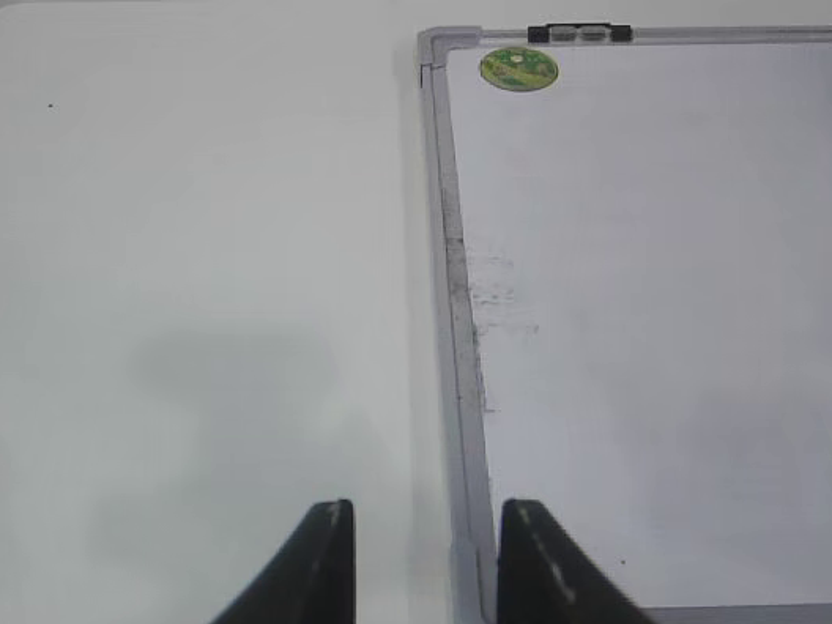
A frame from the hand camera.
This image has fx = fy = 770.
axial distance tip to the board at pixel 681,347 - 11 in.
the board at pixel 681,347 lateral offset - Right: 5 in.
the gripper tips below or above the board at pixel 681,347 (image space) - Below.
